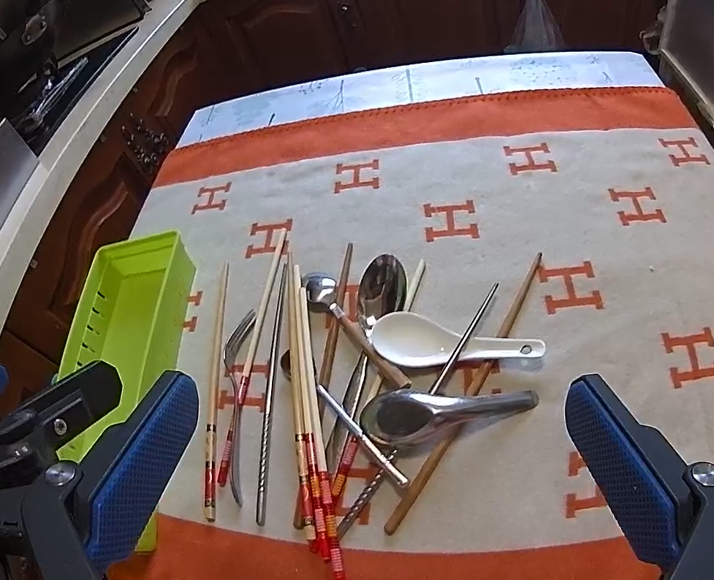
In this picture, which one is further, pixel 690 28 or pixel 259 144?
pixel 690 28

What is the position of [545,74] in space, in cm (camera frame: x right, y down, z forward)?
(23.6, -26.8, 47.8)

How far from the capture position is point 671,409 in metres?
0.25

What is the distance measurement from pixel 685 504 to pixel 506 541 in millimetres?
221

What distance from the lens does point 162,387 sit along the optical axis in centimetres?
10.6

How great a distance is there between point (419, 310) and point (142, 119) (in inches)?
25.32

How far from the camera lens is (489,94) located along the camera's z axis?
46.6cm

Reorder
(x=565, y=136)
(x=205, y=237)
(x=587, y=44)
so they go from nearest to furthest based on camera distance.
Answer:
(x=565, y=136) → (x=205, y=237) → (x=587, y=44)

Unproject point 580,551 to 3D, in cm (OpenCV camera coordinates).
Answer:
(13.8, 17.0, 22.4)

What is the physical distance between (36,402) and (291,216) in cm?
34.9

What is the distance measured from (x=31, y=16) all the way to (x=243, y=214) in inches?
22.31

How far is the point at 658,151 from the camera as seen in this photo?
0.37 metres

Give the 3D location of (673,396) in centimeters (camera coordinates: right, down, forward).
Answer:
(22.3, 8.1, 25.5)

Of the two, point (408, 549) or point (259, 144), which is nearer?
point (408, 549)

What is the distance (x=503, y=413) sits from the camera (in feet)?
0.93

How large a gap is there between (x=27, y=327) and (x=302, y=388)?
1.310ft

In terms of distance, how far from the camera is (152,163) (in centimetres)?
71.8

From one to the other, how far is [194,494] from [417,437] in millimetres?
185

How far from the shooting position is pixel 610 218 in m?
0.34

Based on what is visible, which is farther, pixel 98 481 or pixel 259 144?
pixel 259 144

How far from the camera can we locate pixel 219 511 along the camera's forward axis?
0.987 feet

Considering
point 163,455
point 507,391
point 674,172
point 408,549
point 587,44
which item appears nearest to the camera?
point 163,455

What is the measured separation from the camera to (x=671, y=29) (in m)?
0.70
